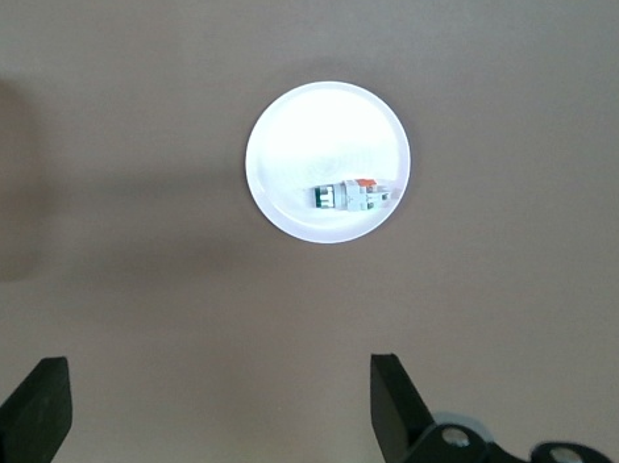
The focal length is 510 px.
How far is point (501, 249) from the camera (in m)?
0.594
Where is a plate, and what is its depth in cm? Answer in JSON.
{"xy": [328, 132], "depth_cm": 58.0}
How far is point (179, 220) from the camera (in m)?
0.618
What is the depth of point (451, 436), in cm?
10.4
